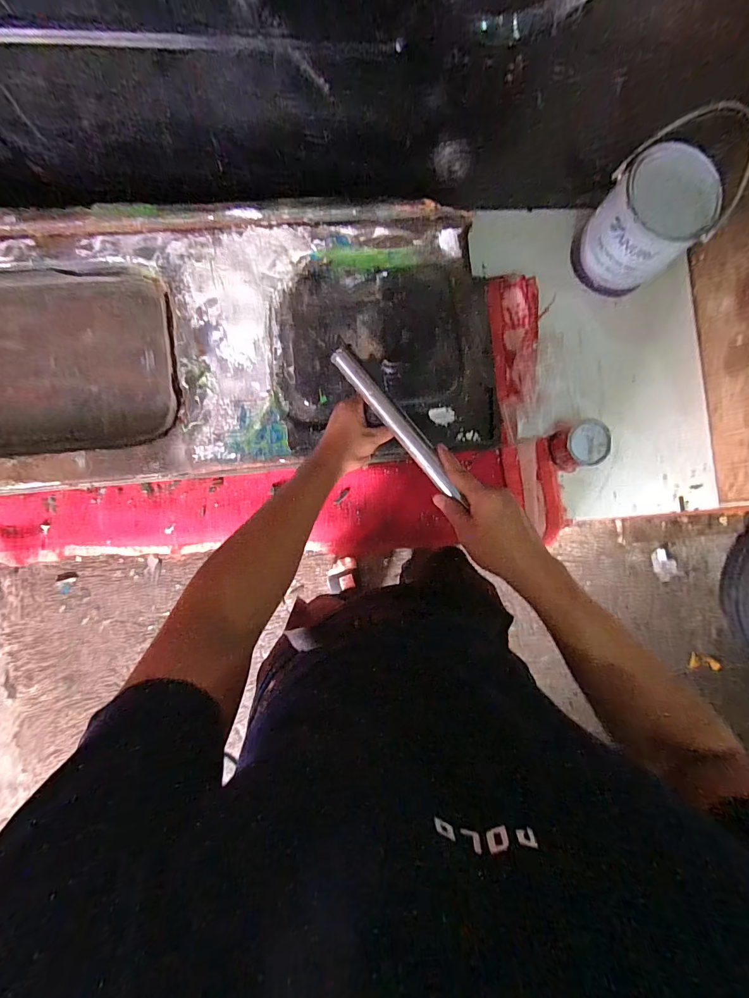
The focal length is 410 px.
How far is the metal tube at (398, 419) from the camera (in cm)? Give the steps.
Endpoints: (335, 351), (467, 506)
True span ≈ 22.1 cm
Apparent span = √((467 − 335)² + (506 − 351)²) = 204 px
Distance from the camera = focal length × true span / apparent span = 410 × 22.1 / 204 = 44.4 cm
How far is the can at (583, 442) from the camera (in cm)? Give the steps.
Endpoints: (547, 445), (611, 445)
True span ≈ 10.6 cm
Apparent span = 611 − 547 = 64 px
Distance from the camera = focal length × true span / apparent span = 410 × 10.6 / 64 = 67.9 cm
